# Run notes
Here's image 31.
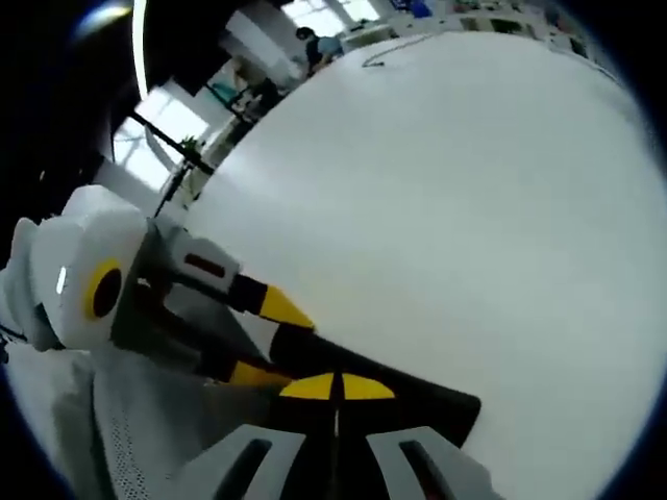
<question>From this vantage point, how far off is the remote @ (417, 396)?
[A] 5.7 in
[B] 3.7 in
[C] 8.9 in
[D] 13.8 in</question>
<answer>B</answer>
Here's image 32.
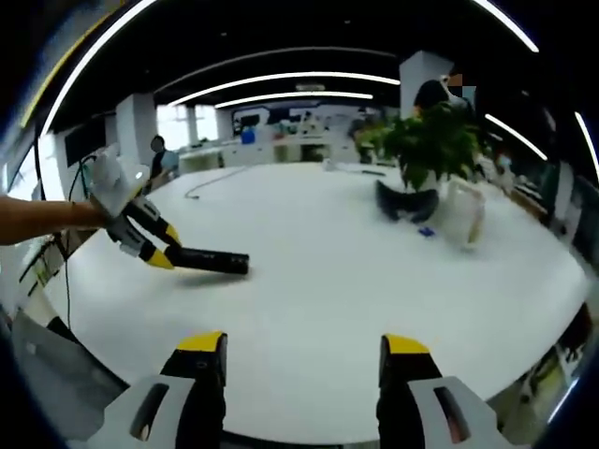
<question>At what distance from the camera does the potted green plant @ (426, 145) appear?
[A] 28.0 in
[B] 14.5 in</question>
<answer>B</answer>
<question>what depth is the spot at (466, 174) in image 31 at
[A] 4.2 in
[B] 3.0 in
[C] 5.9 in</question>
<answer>C</answer>
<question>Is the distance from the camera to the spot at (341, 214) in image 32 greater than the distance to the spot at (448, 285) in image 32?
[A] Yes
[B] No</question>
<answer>A</answer>
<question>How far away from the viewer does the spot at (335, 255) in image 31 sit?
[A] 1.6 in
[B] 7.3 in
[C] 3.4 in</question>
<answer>B</answer>
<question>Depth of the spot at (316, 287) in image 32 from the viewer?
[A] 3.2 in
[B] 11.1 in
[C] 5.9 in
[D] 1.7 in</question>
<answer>B</answer>
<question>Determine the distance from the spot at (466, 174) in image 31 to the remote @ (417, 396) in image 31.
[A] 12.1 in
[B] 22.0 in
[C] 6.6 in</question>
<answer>C</answer>
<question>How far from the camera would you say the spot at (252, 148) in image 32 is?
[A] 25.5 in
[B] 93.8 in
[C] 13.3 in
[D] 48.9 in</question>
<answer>B</answer>
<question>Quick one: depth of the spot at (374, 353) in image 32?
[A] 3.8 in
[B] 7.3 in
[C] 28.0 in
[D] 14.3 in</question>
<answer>B</answer>
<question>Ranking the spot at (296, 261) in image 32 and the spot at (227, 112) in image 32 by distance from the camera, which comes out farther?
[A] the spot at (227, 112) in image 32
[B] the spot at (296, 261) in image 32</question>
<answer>A</answer>
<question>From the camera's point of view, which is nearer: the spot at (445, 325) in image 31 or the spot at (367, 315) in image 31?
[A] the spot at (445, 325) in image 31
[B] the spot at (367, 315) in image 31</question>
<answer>A</answer>
